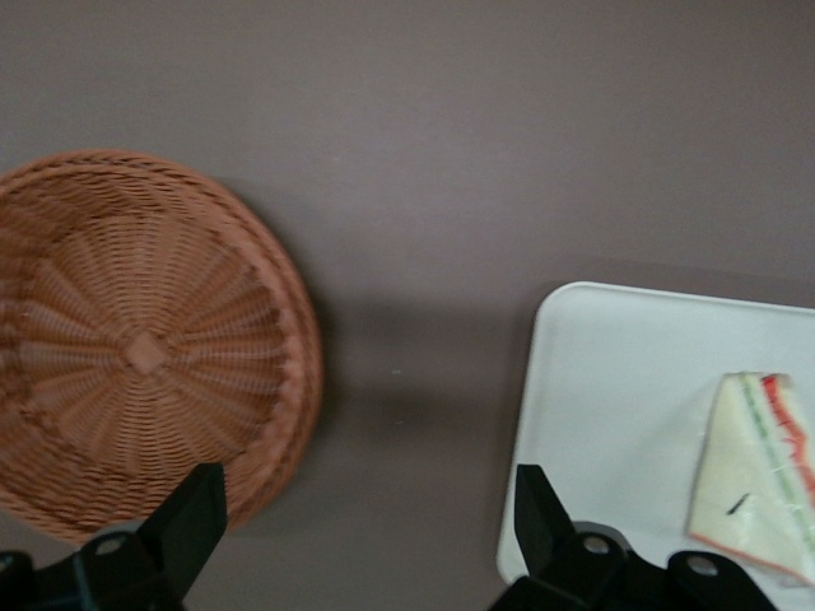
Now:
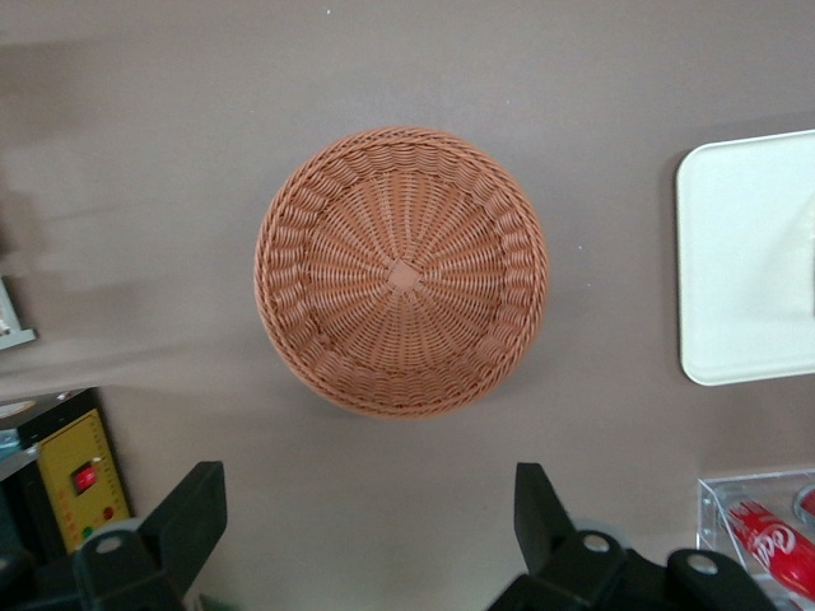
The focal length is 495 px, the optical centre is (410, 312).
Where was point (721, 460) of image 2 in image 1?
out of view
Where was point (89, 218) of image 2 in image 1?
out of view
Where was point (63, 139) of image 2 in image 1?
out of view
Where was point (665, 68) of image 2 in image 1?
[552, 167]
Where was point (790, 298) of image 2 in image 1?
[657, 505]
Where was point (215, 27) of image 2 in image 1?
out of view
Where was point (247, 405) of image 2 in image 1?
out of view
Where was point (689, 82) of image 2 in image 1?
[581, 194]
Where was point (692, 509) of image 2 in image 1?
out of view
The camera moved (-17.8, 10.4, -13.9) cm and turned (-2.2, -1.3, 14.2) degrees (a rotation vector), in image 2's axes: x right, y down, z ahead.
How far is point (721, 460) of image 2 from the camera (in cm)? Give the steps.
Same point in image 1: out of view, so can't triangulate
Depth ≈ 58.7 cm
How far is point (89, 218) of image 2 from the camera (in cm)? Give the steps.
Same point in image 1: out of view, so can't triangulate
Depth ≈ 53.7 cm
